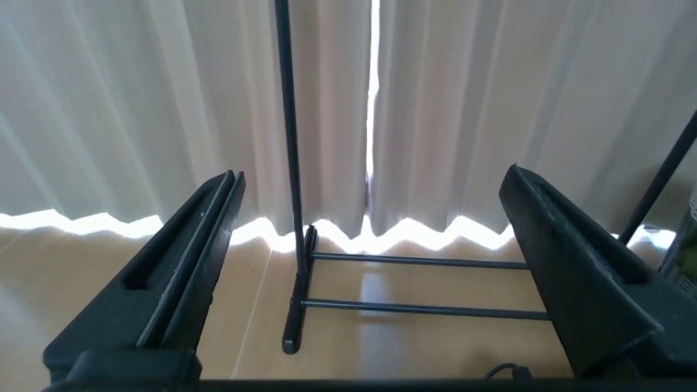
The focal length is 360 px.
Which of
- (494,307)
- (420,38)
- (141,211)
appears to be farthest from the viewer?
(141,211)

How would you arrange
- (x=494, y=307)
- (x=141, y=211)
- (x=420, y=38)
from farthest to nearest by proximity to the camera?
(x=141, y=211), (x=494, y=307), (x=420, y=38)

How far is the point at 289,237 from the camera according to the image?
1.09 meters

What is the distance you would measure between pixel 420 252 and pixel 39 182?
3.857ft

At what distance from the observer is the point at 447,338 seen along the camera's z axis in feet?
2.73

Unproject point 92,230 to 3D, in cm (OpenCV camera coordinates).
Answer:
(-81.1, 11.4, 112.9)

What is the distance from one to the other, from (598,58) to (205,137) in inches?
37.18

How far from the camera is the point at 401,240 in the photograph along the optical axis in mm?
1077

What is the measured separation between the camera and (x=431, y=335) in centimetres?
83.7

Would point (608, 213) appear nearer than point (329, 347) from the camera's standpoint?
No

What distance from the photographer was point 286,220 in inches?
42.49

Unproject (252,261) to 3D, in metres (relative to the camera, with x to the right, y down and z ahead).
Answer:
(-0.265, 0.191, 1.012)

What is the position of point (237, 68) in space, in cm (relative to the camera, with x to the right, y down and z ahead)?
(-25.0, -29.7, 82.7)

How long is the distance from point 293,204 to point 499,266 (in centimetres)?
60.9

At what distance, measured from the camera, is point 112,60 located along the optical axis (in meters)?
0.82

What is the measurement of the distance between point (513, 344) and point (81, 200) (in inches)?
50.97

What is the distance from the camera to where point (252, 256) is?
1030mm

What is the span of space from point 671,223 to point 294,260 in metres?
1.10

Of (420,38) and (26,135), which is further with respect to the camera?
(26,135)

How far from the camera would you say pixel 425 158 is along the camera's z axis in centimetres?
93.7

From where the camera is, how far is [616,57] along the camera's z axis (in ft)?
2.47

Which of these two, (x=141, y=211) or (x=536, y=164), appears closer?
(x=536, y=164)

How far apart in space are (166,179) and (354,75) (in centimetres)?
62.7
